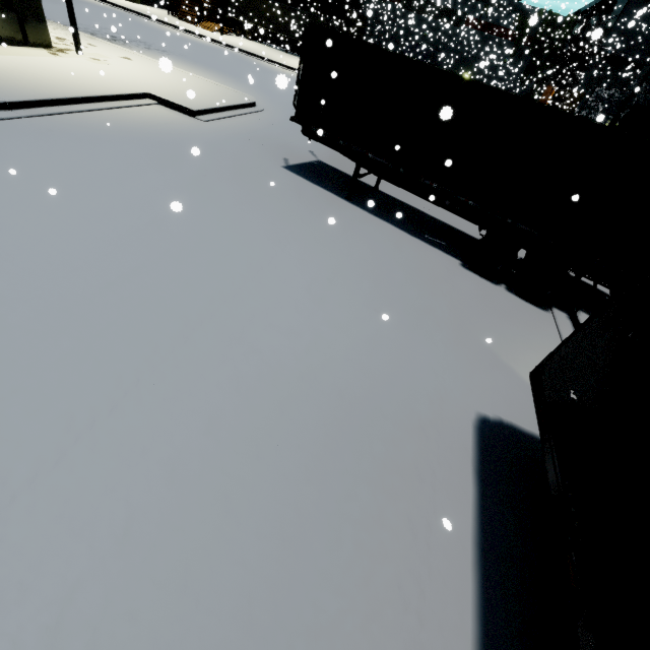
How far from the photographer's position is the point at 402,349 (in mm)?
5676

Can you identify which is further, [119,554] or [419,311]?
[419,311]

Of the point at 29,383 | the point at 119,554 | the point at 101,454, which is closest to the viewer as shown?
the point at 119,554

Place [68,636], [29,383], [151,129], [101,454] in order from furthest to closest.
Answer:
[151,129], [29,383], [101,454], [68,636]

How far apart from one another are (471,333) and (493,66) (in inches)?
2183

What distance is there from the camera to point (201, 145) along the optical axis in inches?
407

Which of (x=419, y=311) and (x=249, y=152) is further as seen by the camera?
(x=249, y=152)

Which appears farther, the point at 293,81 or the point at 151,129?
the point at 293,81

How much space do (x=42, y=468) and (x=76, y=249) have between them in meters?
3.84

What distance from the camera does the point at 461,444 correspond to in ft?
15.0

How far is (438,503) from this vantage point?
12.7 feet

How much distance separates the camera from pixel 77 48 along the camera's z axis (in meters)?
13.5

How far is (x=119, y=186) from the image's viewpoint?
7.34 m

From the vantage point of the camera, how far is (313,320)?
5.66 meters

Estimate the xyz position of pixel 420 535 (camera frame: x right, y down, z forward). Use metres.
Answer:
(1.05, 2.31, 3.56)

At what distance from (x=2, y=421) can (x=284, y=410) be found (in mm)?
2949

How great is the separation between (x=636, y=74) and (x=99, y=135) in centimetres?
6088

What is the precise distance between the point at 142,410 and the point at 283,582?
2364 millimetres

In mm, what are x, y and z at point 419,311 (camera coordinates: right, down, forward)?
(1949, -281, 6672)

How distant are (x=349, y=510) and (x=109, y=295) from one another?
457 cm

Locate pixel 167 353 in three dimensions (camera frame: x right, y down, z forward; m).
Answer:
(-2.16, 0.40, 4.44)

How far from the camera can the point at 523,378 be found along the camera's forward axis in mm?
5938

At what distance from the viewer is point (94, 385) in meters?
3.88
